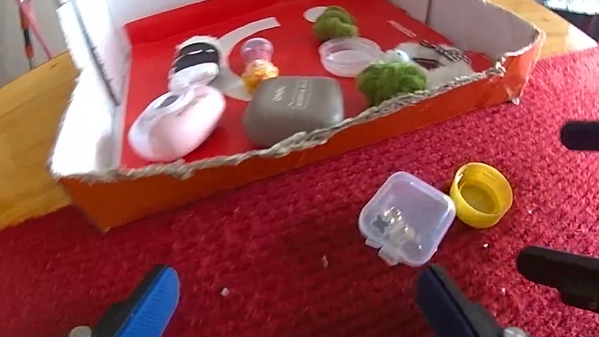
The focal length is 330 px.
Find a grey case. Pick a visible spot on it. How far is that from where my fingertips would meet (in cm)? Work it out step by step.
Where the fingertips would meet: pixel (295, 263), depth: about 13.1 cm
Grey case: pixel (296, 115), depth: about 14.7 cm
Forward = object depth - fingertip depth = 14.7 - 13.1 = 1.6 cm
Right of the fingertips: about 0.0 cm
Down from the fingertips: about -6.3 cm
Total distance = sqrt(forward^2 + right^2 + down^2) = sqrt(1.6^2 + 0.0^2 + (-6.3)^2) = 6.5 cm
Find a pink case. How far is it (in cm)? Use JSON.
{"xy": [179, 123], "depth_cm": 14.4}
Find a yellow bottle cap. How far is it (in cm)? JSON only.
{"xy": [481, 195], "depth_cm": 13.9}
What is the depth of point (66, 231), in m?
0.142
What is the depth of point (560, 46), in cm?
25.9
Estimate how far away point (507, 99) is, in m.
0.182
